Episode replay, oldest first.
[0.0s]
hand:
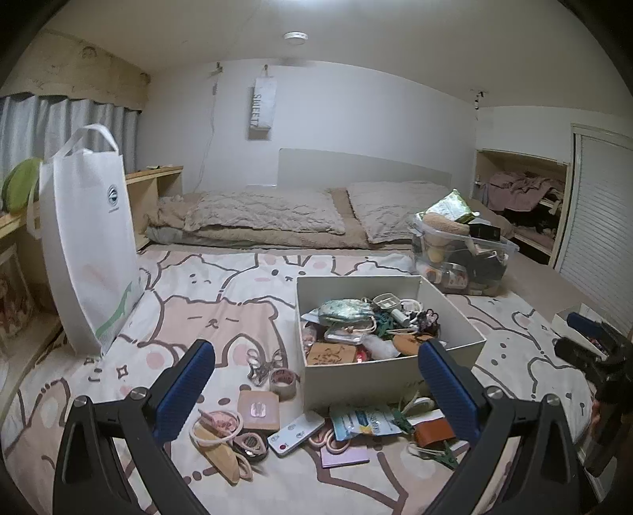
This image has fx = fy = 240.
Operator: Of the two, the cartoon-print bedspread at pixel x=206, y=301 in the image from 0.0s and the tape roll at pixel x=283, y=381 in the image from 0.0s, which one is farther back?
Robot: The cartoon-print bedspread.
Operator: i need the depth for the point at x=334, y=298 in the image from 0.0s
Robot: ~54.5cm.
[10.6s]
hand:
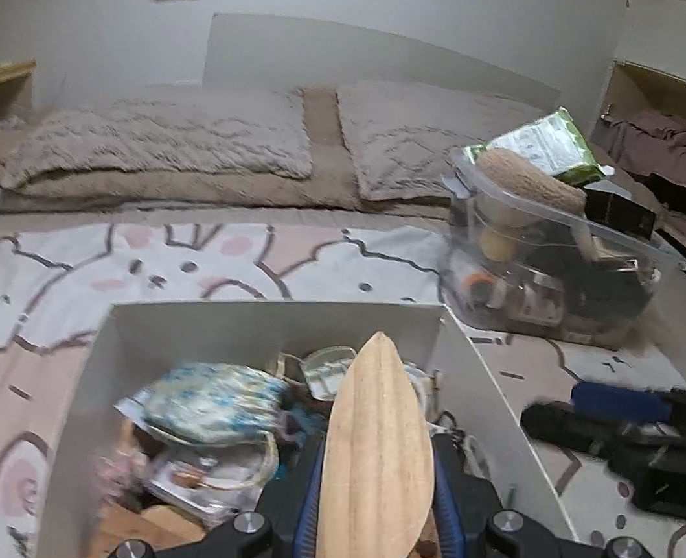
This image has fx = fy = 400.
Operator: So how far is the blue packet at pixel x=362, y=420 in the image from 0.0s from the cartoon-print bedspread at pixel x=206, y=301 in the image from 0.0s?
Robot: ~46.5cm.
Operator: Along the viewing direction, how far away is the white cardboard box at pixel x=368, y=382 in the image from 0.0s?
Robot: ~31.1cm.
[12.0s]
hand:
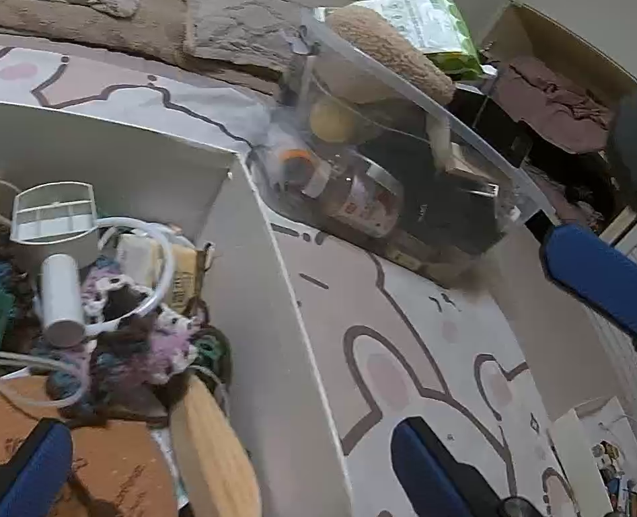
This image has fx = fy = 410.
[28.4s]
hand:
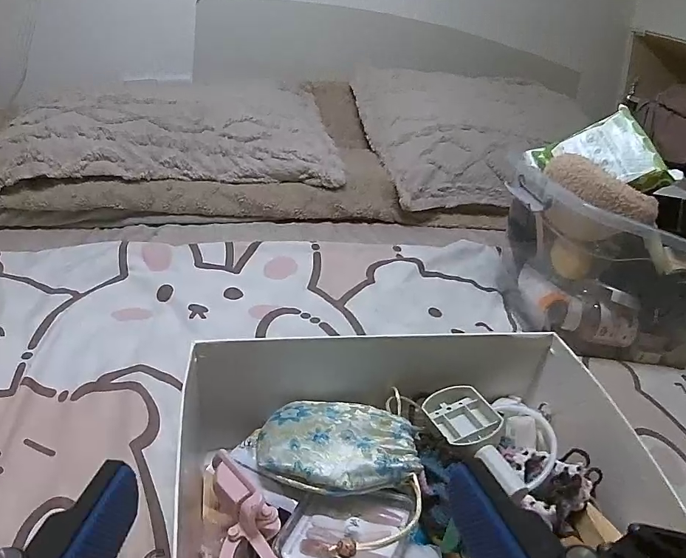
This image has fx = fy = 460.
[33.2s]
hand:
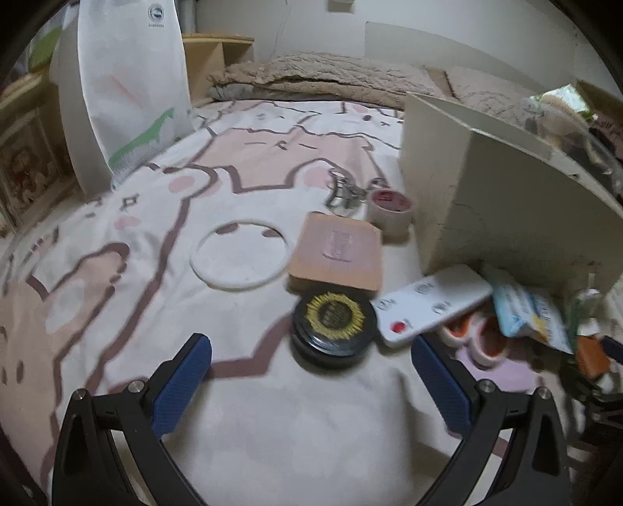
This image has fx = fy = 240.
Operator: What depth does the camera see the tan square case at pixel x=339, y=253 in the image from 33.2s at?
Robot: ~17.0cm.
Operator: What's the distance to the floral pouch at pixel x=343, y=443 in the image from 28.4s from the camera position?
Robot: ~26.5cm.
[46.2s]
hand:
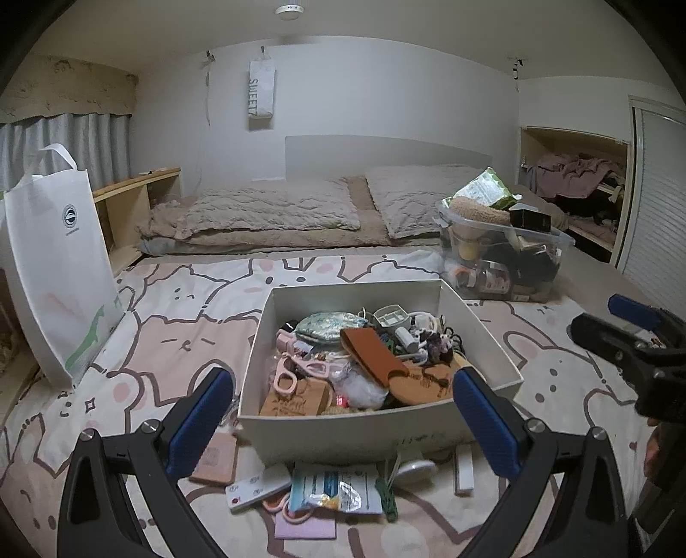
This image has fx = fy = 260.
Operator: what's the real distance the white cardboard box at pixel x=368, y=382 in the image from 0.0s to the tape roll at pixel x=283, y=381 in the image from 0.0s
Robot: ~14.2cm.
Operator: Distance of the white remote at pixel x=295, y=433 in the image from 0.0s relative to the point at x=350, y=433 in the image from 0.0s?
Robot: ~7.7cm.
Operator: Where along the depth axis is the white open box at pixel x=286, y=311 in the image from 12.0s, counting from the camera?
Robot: ~19.0cm.
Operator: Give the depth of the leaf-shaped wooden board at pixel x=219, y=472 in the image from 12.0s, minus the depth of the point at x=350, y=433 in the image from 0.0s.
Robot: -11.5cm.
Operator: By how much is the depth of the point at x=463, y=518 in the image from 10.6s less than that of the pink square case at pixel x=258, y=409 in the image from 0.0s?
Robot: 24.8cm.
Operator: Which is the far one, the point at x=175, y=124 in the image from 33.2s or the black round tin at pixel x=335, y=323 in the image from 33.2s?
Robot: The point at x=175, y=124 in the image from 33.2s.
